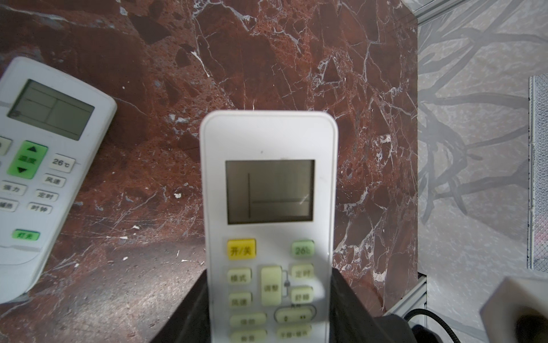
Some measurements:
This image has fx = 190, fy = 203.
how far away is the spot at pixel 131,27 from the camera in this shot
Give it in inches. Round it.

7 in.

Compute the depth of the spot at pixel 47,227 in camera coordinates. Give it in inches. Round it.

5 in.

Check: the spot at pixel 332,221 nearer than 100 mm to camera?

Yes.

